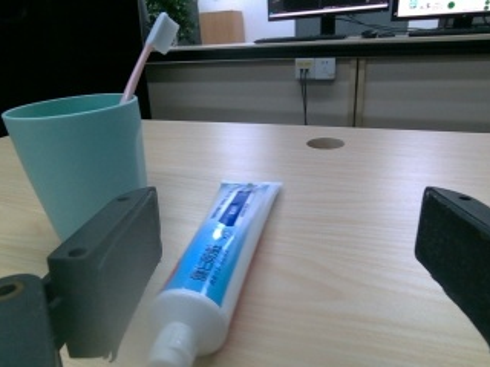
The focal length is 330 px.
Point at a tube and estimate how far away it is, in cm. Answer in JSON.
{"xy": [193, 303], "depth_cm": 14.3}
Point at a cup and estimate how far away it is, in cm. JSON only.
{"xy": [77, 136], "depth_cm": 20.4}
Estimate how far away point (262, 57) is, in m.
1.37
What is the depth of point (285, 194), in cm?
30.9
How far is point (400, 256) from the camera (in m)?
0.22
